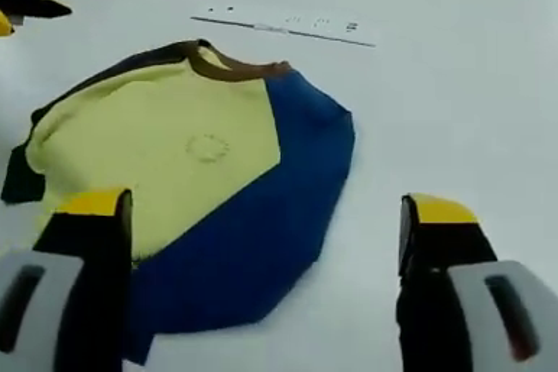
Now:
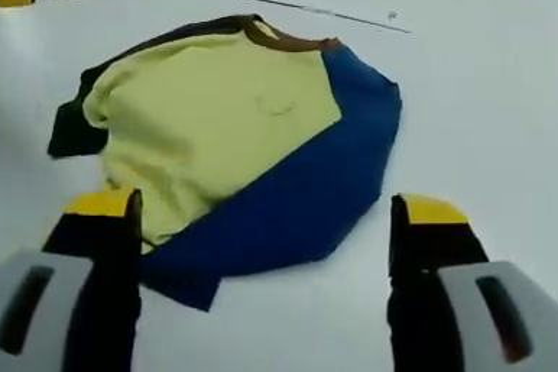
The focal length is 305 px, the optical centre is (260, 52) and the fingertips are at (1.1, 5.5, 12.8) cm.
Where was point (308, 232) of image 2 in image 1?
[248, 287]
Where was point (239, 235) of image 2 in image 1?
[168, 294]
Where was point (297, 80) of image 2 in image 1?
[237, 115]
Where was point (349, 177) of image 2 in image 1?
[293, 223]
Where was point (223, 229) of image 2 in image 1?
[155, 287]
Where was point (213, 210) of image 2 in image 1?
[140, 269]
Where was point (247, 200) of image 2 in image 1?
[180, 255]
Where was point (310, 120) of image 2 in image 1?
[249, 162]
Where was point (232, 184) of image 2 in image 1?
[157, 241]
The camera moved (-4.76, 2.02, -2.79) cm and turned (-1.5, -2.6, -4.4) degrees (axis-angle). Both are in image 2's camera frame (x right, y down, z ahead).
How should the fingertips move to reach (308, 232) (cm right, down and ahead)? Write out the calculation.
In image 1: (248, 287)
Lens distortion: too large to triangulate
Depth by eye ≈ 16.8 cm
Right of the camera ≈ 3.1 cm
Down from the camera ≈ 11.4 cm
Offset = (right, down, depth) - fingertips = (3.1, 11.4, 16.8) - (1.1, 5.5, 12.8) = (2.0, 5.9, 4.0) cm
Between the fingers? no
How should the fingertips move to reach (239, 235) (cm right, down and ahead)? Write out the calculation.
In image 1: (168, 294)
Lens distortion: too large to triangulate
Depth by eye ≈ 16.6 cm
Right of the camera ≈ -1.3 cm
Down from the camera ≈ 11.4 cm
Offset = (right, down, depth) - fingertips = (-1.3, 11.4, 16.6) - (1.1, 5.5, 12.8) = (-2.4, 5.9, 3.8) cm
Between the fingers? no
